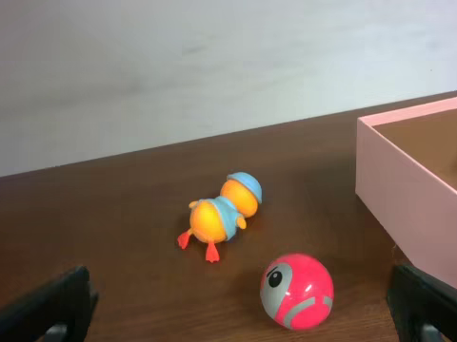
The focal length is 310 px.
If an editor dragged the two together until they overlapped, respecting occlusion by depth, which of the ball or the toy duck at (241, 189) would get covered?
the toy duck
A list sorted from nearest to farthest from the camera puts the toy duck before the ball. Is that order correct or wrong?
wrong
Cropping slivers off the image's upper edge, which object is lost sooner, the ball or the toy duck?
the toy duck
